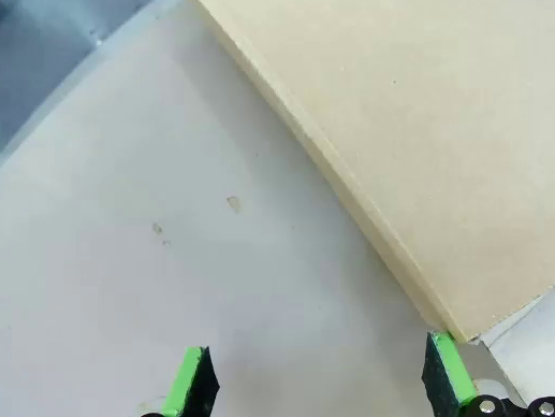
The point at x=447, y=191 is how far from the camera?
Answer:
Estimated at 0.124 meters.
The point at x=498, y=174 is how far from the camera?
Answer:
The camera is 0.120 meters from the point at x=498, y=174.
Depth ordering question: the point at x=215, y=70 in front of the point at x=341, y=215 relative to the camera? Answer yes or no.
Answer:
No
